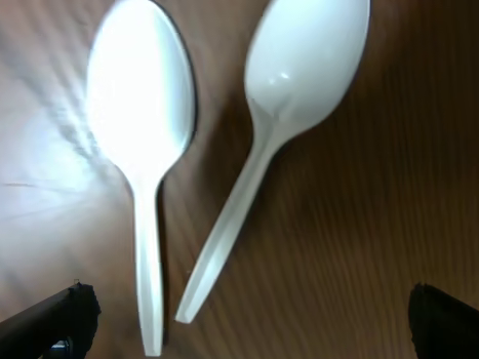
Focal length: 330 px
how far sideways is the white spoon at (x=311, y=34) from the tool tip Right 2.2 cm.
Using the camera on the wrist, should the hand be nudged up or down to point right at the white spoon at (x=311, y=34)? Up.
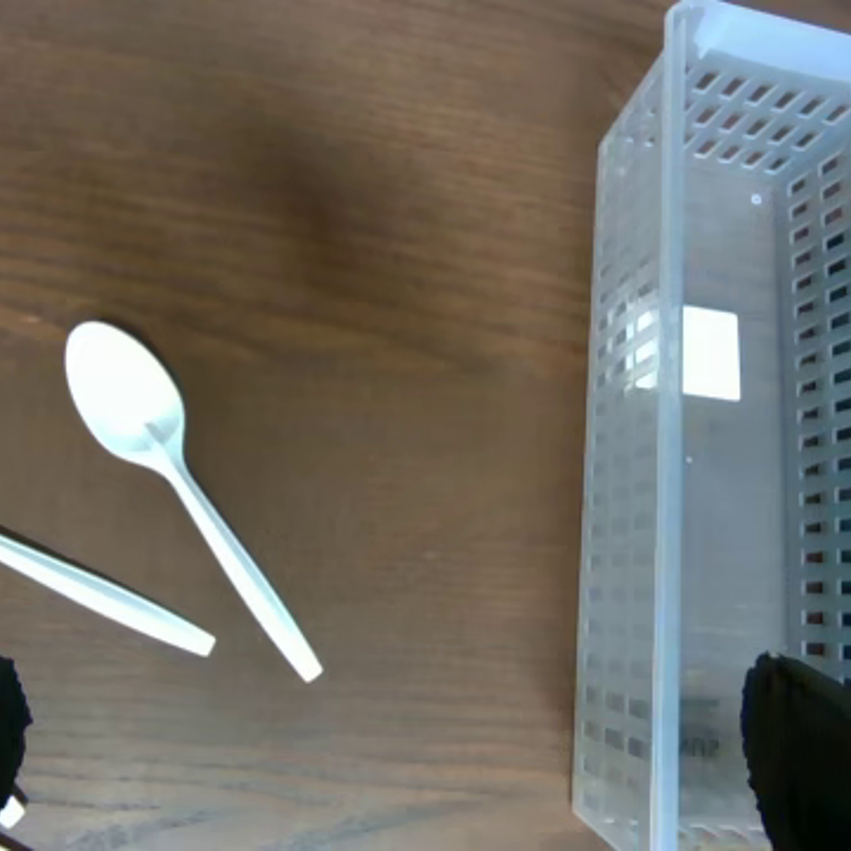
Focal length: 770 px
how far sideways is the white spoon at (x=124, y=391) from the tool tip Left 10.3 cm.
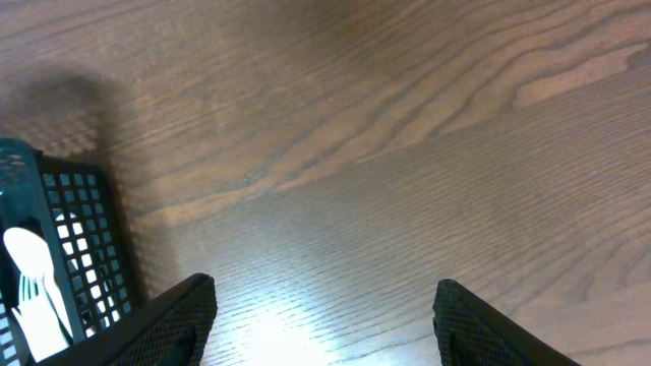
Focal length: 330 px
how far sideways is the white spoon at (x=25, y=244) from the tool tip Left 25.9 cm.
